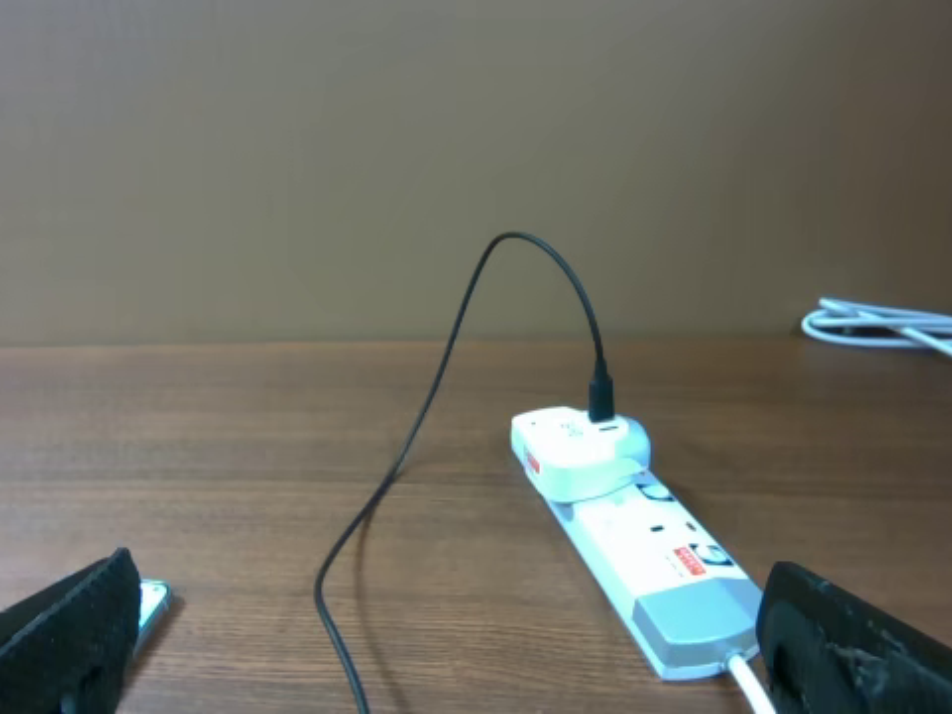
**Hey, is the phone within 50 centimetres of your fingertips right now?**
yes

